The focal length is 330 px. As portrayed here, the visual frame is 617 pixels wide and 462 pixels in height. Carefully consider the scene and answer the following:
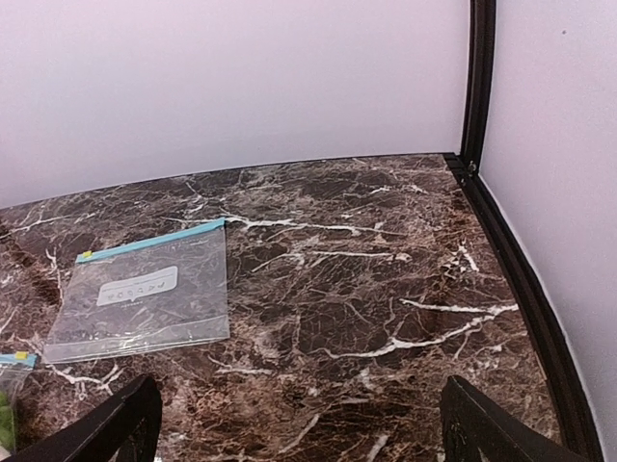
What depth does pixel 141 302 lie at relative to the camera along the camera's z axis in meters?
0.331

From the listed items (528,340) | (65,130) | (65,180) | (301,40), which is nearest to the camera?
(528,340)

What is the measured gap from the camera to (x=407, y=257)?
13.05 inches

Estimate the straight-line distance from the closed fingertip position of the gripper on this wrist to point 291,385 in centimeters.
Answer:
16.8

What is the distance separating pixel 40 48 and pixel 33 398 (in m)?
0.570

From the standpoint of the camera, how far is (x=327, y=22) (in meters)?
0.403

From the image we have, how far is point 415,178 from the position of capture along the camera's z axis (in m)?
0.438

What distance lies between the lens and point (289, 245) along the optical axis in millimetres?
369

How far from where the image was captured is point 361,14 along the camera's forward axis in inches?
15.39

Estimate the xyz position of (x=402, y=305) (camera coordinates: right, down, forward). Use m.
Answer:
(0.094, 0.068, 0.288)

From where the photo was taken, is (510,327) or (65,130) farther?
(65,130)

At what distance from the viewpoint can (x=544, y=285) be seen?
1.014 feet

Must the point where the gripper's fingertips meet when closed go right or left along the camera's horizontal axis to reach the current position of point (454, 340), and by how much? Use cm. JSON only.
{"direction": "right", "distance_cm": 13.2}

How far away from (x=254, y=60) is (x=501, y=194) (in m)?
0.419

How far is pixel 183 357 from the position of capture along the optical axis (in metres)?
0.275

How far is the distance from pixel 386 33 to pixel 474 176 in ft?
0.867

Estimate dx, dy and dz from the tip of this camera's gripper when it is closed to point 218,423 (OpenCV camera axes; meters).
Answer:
(-0.064, 0.100, 0.131)

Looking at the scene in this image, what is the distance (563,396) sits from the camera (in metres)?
0.191

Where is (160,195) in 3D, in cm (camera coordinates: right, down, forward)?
(-22.4, -5.8, 50.0)

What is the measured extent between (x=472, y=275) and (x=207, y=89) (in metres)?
0.454

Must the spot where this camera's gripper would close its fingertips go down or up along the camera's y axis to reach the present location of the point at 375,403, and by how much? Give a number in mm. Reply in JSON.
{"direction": "down", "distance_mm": 79}

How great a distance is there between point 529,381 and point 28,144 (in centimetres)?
90.7

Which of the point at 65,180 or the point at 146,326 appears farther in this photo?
the point at 65,180

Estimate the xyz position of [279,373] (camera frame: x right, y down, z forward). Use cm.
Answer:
(-1.7, 11.7, 25.4)

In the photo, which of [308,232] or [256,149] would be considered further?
[256,149]

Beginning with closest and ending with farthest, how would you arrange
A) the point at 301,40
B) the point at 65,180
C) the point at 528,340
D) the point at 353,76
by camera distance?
the point at 528,340
the point at 301,40
the point at 353,76
the point at 65,180

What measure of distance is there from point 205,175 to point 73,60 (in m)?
0.331
